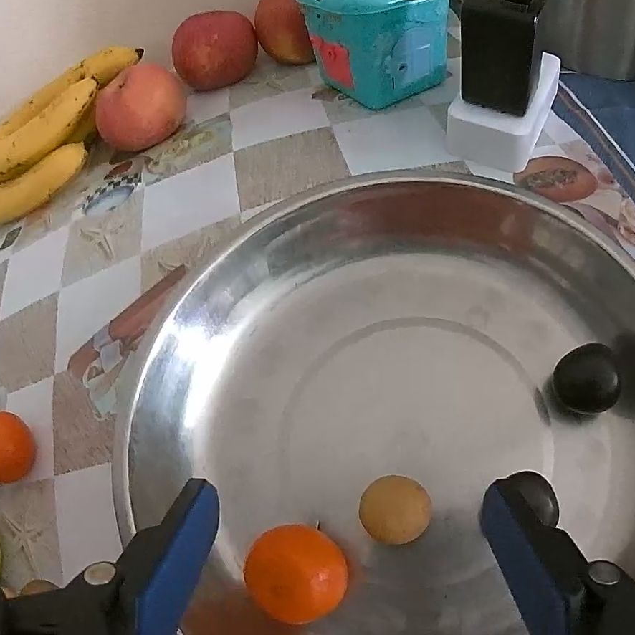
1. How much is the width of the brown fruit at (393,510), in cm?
My estimate is 3 cm.
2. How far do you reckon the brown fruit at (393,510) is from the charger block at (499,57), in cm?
Looks like 21 cm.
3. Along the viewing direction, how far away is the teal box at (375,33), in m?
That's 0.20 m.
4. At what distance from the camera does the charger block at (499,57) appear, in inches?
That's 7 in.
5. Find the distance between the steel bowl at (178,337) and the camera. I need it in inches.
The steel bowl at (178,337) sits about 7 in away.
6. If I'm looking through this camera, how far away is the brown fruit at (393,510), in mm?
Estimated at 145 mm.
